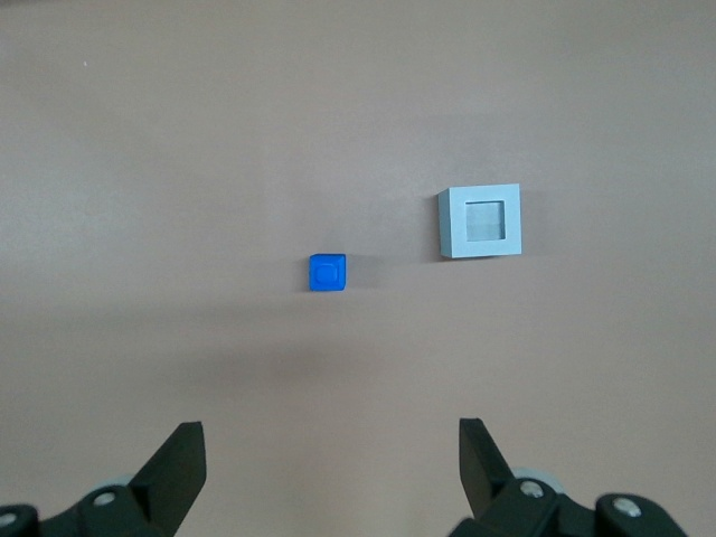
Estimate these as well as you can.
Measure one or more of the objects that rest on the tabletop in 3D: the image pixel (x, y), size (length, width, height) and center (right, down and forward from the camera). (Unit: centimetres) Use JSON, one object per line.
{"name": "light blue square block", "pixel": [476, 220], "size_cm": [9.7, 9.0, 7.3], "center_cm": [15.9, -6.3, 58.4]}

